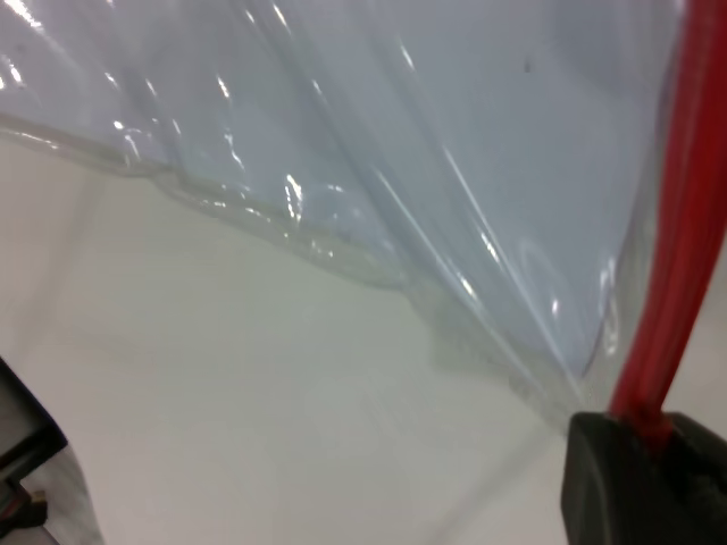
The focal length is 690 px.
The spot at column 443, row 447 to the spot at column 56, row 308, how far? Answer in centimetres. 13 centimetres
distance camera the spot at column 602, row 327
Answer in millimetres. 162 millimetres
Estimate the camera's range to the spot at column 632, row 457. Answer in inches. 4 inches
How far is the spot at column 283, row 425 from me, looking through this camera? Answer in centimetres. 21 centimetres
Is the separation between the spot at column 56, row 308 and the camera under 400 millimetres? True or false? true
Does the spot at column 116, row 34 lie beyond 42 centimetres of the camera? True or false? false
